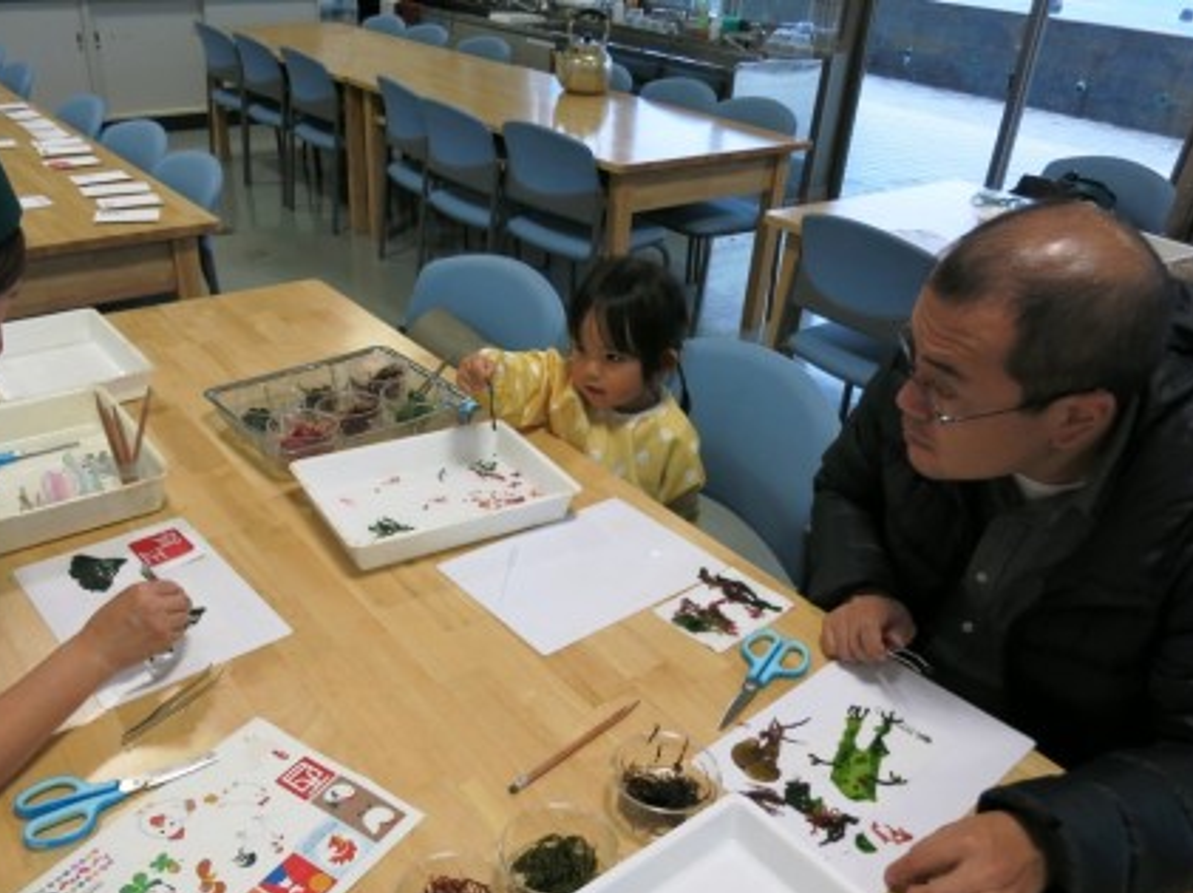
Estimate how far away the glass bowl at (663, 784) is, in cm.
96.9
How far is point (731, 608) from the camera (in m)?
1.24
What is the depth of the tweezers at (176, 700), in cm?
105.1
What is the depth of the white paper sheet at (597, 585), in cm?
129.4
